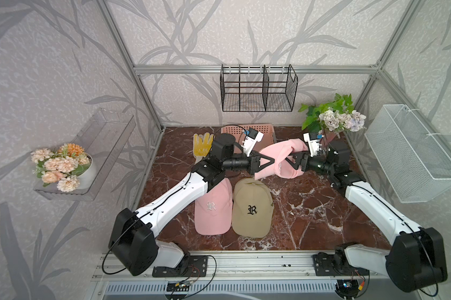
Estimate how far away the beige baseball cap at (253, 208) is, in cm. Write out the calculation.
Opposite edges: (232, 208), (274, 208)
True size: about 18.7 cm
Size in pixels = 274 - 232 = 42 px
Focal length: about 200 px
Distance from the camera = focal length * true size / size in pixels = 200 * 18.7 / 42 = 89.0 cm
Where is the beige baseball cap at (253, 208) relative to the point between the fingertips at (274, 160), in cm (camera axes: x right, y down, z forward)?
-6.8, 21.6, 14.4
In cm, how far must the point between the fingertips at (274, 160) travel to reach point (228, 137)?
19.5
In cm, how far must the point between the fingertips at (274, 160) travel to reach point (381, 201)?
32.2
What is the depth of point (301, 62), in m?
0.964
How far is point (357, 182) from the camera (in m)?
0.581
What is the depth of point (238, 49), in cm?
90.6
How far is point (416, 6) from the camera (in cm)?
74.9
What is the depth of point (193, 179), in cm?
53.6
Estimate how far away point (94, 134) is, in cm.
74.5
